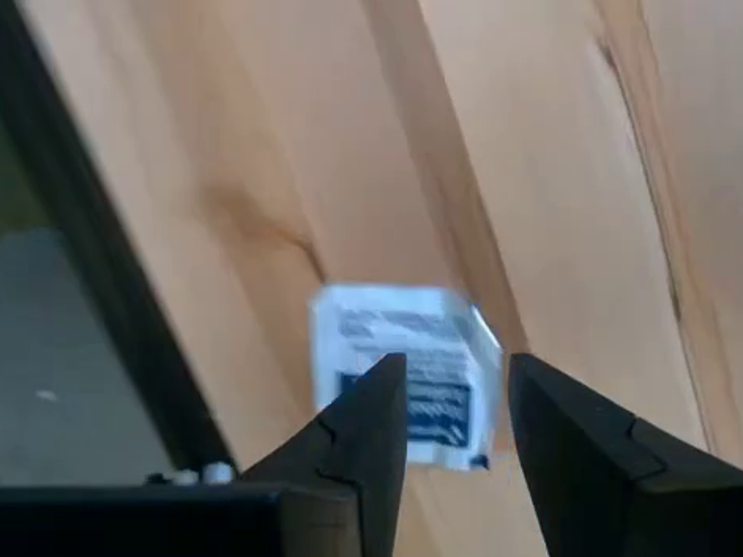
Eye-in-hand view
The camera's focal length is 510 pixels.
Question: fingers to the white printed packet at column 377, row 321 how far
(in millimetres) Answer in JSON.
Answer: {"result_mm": 41}

